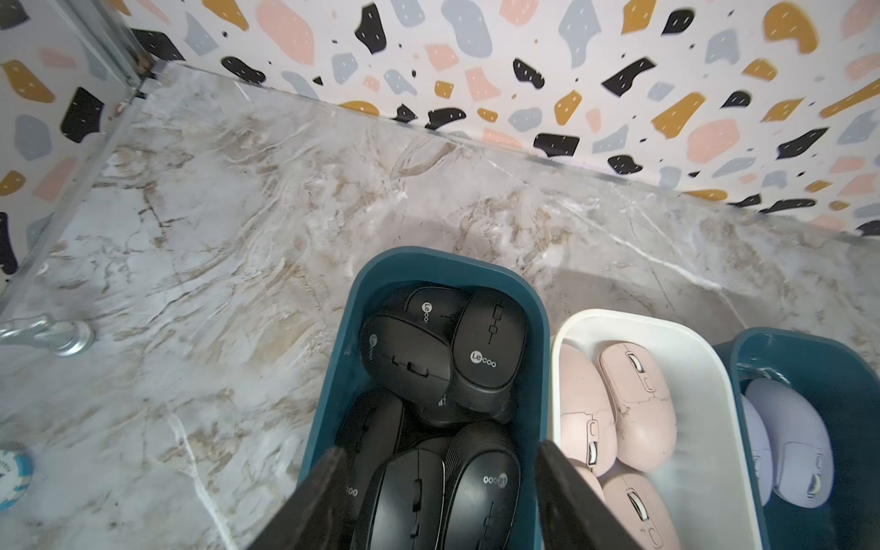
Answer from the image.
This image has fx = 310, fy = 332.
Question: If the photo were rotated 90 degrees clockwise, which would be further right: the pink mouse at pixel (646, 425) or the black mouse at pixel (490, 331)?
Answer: The black mouse.

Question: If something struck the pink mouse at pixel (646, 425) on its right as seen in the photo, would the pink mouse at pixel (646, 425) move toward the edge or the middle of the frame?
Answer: The middle.

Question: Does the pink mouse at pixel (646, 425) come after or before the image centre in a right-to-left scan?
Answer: Before.

